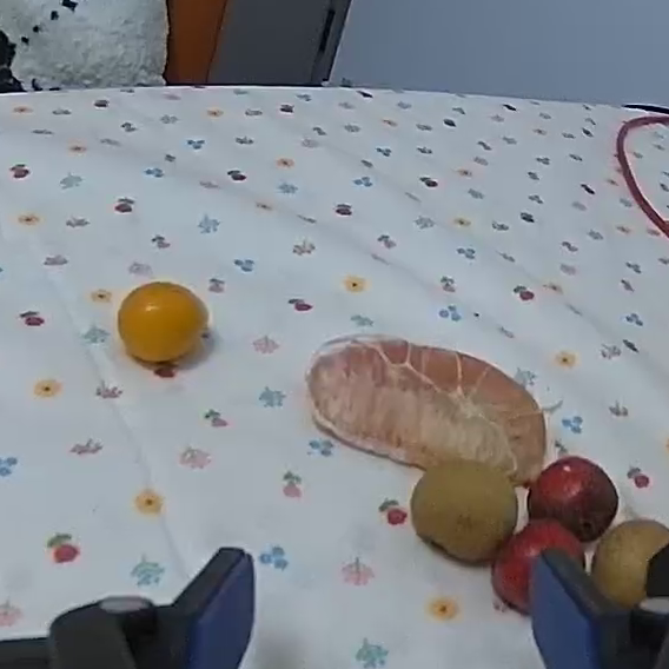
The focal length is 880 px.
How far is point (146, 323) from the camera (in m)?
0.245
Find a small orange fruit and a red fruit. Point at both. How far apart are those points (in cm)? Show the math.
Small orange fruit: at (161, 319), depth ≈ 24.7 cm
Red fruit: at (574, 489), depth ≈ 23.2 cm
Difference in the image plane ≈ 12.5 cm
Depth difference = 24.7 - 23.2 = 1.5 cm
Straight-line distance = √(difference in the image plane² + depth difference²) = √(12.5² + 1.5²) = 12.6 cm
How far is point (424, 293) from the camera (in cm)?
31.6
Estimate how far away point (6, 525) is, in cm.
19.8
